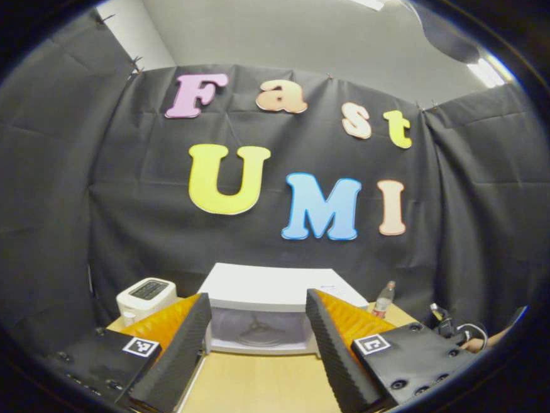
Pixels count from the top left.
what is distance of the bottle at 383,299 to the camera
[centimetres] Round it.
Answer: 60
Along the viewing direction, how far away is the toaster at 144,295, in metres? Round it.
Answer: 0.46
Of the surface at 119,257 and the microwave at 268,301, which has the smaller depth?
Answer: microwave at 268,301
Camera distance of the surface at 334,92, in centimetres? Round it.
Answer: 89
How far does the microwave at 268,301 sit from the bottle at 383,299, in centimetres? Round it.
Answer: 49
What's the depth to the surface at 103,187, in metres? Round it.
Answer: 0.67
